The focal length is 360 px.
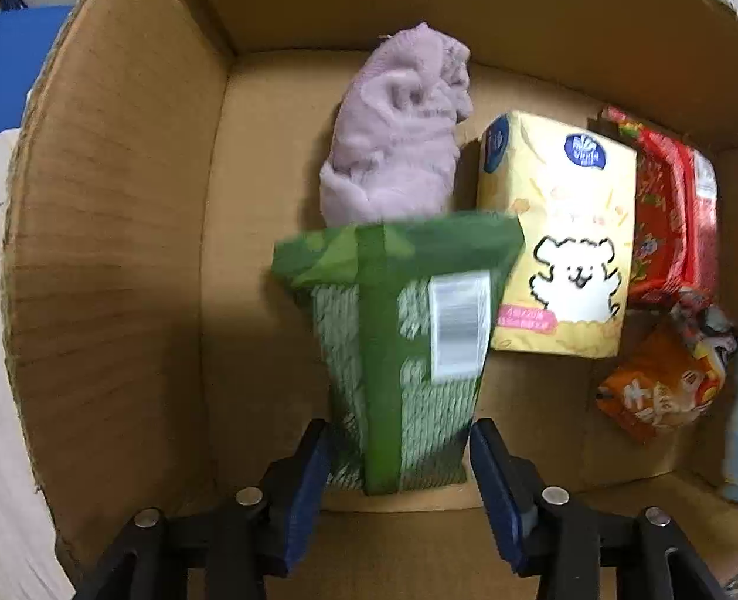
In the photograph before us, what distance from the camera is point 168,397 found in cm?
12.9

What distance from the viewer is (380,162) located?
102mm

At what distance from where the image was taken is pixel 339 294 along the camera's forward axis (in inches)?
3.64

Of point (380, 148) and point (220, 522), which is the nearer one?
point (220, 522)

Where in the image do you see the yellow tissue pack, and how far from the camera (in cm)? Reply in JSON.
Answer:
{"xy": [564, 239], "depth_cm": 10.6}

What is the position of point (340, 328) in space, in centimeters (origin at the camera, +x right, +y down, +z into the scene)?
(-0.8, 0.8, 9.5)

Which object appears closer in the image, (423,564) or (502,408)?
(423,564)

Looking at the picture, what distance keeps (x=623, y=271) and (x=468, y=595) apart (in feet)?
0.459

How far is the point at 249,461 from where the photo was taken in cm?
15.1

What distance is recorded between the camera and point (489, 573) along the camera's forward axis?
113mm

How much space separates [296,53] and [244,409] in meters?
0.168

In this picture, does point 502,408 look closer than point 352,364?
No

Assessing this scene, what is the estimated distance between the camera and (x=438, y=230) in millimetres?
89

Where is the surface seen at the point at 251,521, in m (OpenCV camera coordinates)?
(-0.026, 0.046, 0.063)

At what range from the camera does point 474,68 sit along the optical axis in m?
0.143

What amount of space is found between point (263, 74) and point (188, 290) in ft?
0.347

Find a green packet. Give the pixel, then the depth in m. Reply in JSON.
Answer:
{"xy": [397, 345], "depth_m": 0.093}

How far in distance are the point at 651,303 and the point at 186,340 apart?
22.0cm

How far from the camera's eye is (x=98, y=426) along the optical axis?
0.086m
